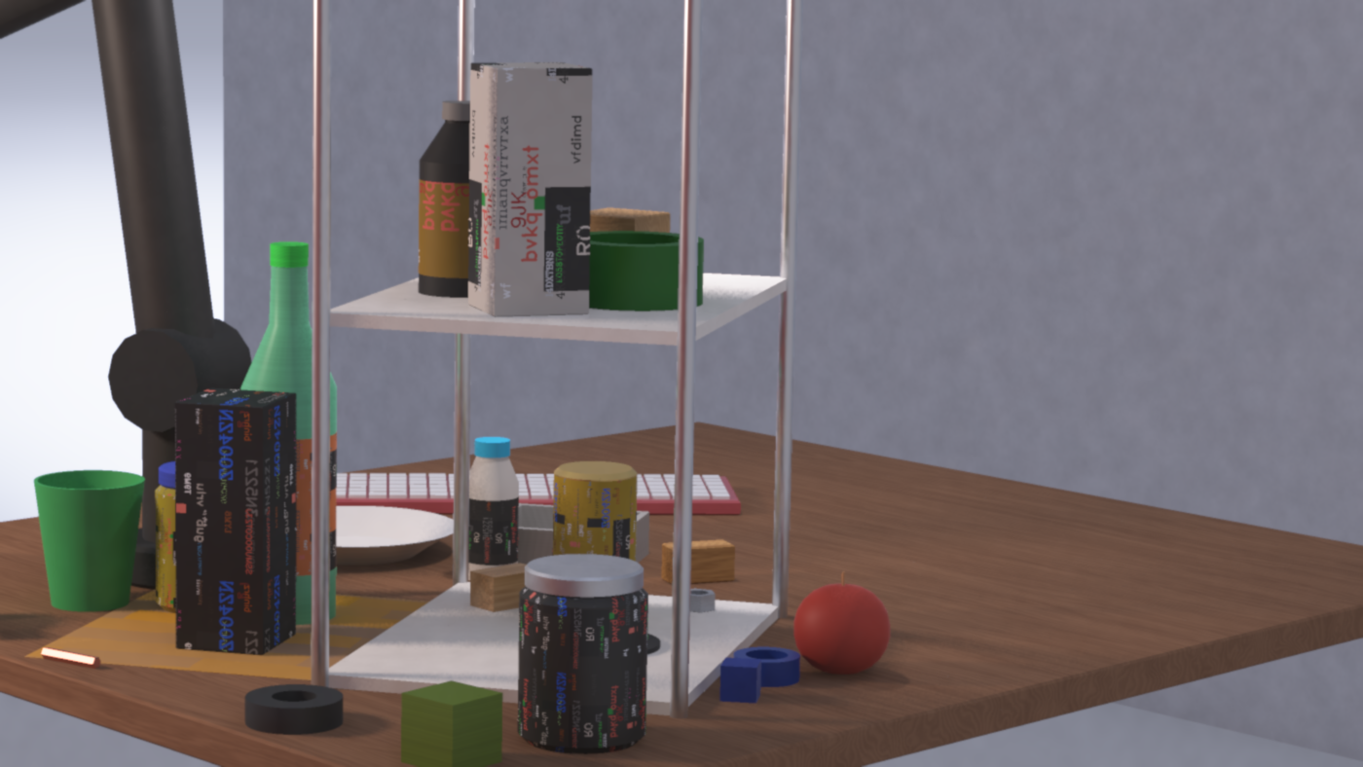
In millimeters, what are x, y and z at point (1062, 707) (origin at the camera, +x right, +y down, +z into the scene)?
(290, 246, 2535)

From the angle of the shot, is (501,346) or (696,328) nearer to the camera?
(696,328)

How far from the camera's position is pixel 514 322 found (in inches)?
93.86

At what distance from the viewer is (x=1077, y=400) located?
627.4 cm

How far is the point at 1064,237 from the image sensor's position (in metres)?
6.258

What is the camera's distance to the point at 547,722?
89.96 inches

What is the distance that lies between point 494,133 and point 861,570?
679mm

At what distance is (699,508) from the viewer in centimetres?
313.6

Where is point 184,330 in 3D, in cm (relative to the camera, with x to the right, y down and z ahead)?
(-41.2, -4.4, 276.1)

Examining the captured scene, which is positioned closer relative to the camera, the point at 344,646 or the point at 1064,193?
the point at 344,646

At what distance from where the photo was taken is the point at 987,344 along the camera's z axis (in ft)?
21.042

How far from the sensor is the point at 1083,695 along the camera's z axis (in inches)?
100.45

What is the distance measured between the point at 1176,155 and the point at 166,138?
3571mm

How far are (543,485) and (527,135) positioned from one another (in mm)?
832

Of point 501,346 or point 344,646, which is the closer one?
point 344,646

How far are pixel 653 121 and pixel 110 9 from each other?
4.284 metres

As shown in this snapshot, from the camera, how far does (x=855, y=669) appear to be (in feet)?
8.238
